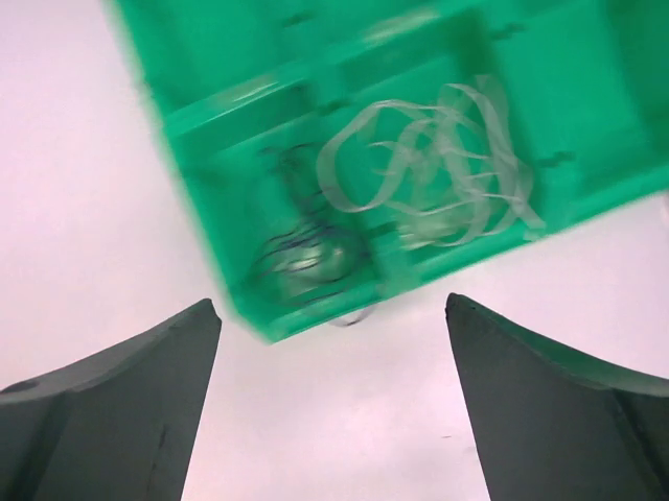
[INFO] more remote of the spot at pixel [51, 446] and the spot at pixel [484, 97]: The spot at pixel [484, 97]
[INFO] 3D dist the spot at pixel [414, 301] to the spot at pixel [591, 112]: 0.21 m
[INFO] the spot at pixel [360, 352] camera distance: 0.36 m
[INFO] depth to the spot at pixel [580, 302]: 0.34 m
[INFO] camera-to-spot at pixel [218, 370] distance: 0.37 m
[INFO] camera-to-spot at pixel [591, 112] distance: 0.33 m
